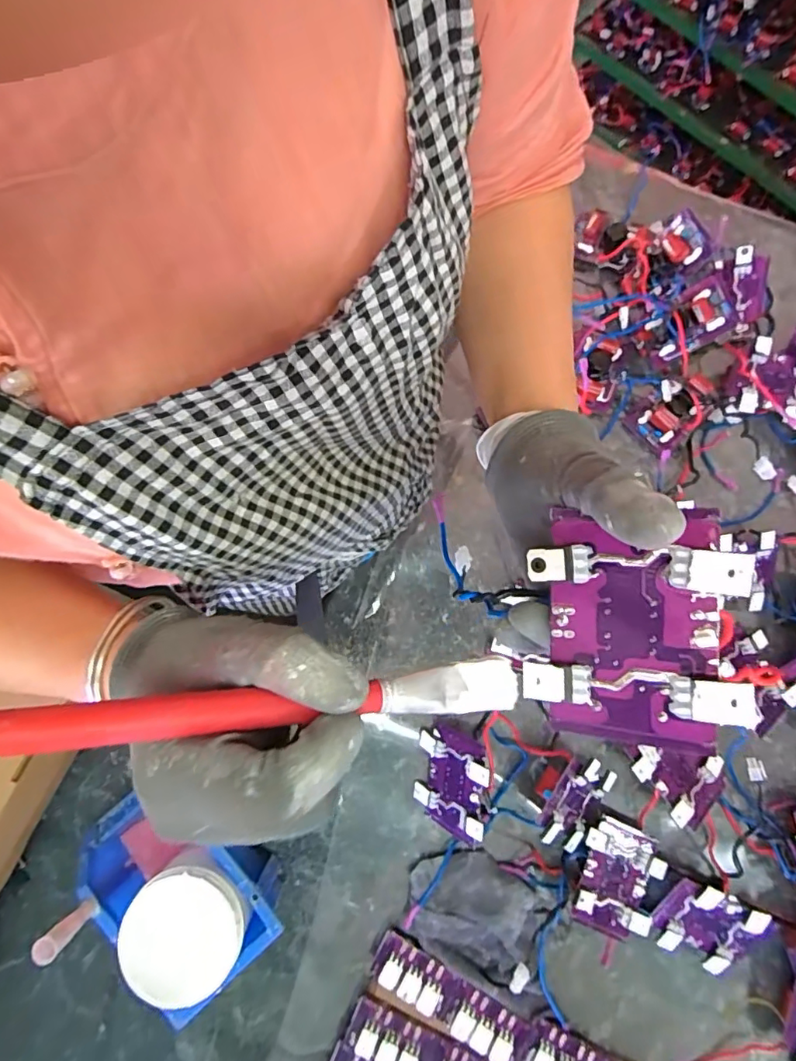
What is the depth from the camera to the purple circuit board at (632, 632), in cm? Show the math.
Edges: (694, 510), (694, 753)
Real size parallel to the image plane ≈ 10.0 cm
Size in pixels = 753 - 510 = 243 px
Focal length ≈ 530 px
Distance from the camera = focal length * real size / size in pixels = 530 * 10.0 / 243 = 21.8 cm
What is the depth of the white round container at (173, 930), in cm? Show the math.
Edges: (125, 983), (238, 890)
Real size parallel to the image plane ≈ 11.9 cm
Size in pixels = sqrt((238 - 125)^2 + (983 - 890)^2) = 146 px
Distance from the camera = focal length * real size / size in pixels = 530 * 11.9 / 146 = 43.2 cm
